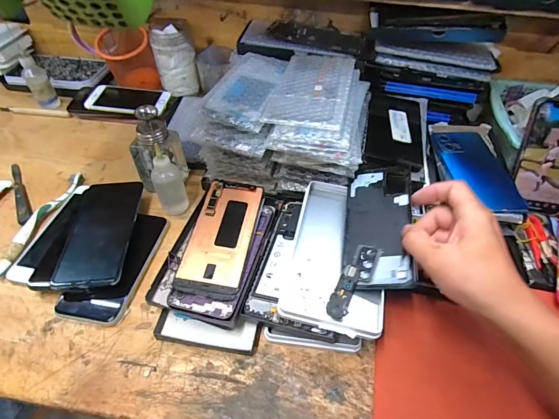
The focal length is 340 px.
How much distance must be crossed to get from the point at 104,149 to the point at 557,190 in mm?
665

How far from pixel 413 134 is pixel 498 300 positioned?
9.64 inches

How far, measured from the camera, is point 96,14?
10.04 inches

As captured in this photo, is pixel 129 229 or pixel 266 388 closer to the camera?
pixel 266 388

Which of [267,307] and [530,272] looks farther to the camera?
[530,272]

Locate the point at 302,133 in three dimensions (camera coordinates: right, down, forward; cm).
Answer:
(2.6, -8.6, 38.3)

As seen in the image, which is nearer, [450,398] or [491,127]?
[450,398]

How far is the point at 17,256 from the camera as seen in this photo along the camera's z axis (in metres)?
0.399

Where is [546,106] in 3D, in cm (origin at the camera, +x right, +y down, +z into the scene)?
(34.2, -13.1, 43.3)

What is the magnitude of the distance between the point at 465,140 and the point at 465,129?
4.7 cm

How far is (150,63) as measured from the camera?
2.009 feet

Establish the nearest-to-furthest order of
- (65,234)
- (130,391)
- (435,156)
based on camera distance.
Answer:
1. (130,391)
2. (65,234)
3. (435,156)

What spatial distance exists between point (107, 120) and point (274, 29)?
320mm

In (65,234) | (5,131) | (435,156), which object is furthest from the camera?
(5,131)

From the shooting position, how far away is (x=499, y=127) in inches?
19.92

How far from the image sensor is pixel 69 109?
57.2 cm

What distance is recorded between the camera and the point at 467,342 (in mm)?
354

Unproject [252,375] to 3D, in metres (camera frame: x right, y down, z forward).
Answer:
(-0.026, 0.163, 0.333)

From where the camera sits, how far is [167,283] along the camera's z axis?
1.220ft

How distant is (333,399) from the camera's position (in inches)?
12.63

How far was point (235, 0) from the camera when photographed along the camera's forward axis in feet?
1.793

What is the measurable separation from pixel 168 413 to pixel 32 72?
563 millimetres

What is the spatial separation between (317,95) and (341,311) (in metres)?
0.256
